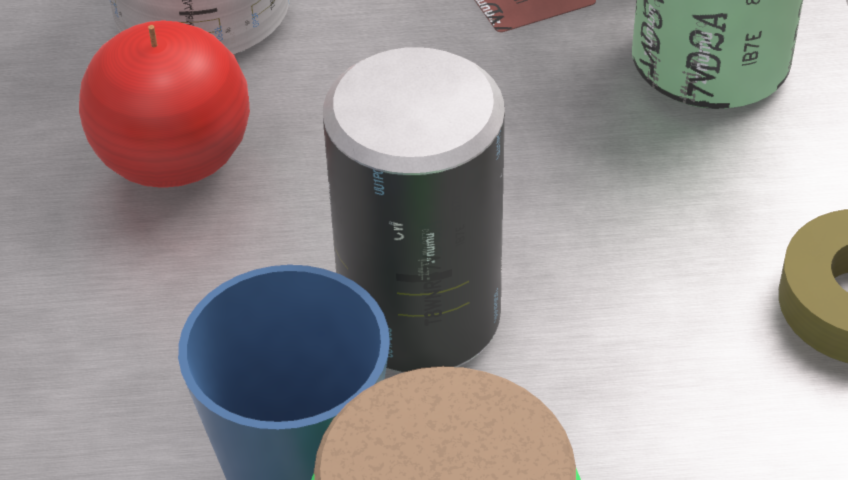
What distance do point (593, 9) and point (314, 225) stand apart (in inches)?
7.56

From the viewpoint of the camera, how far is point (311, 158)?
78.5cm

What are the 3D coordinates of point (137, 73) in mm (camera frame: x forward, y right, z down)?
(729, -119, -69)

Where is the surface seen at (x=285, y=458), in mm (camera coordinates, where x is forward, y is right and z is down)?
(595, -47, 74)

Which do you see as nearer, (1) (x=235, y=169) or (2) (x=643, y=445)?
(2) (x=643, y=445)

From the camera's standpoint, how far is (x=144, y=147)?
0.732 metres

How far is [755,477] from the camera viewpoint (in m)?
0.664

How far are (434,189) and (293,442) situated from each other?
103mm

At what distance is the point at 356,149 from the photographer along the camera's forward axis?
2.025 feet

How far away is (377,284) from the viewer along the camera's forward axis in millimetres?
661

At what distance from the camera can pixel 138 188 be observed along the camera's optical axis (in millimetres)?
775

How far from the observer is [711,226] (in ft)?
2.469

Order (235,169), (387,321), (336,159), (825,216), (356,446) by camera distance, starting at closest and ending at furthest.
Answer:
1. (356,446)
2. (336,159)
3. (387,321)
4. (825,216)
5. (235,169)

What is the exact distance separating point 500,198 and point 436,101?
49 mm

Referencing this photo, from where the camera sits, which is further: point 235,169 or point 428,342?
point 235,169

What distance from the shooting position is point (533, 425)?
55.7 cm

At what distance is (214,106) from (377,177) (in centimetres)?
14.2
